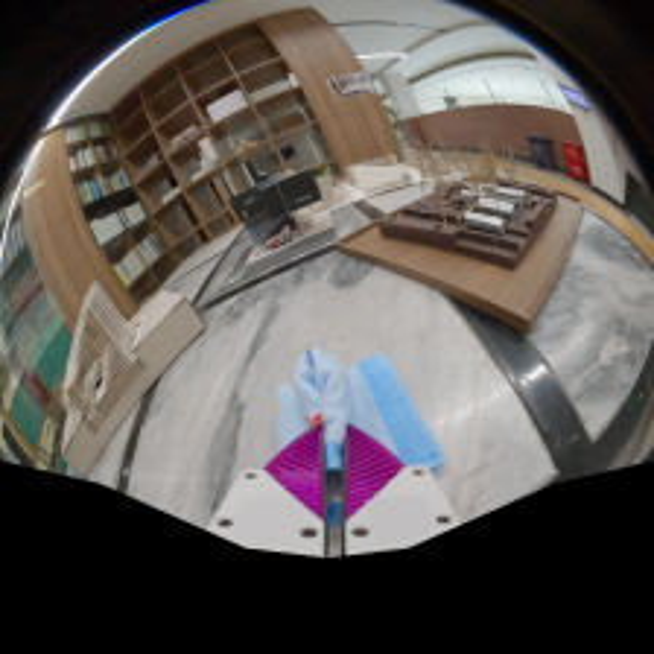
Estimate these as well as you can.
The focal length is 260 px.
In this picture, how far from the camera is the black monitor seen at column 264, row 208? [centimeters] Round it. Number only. 76
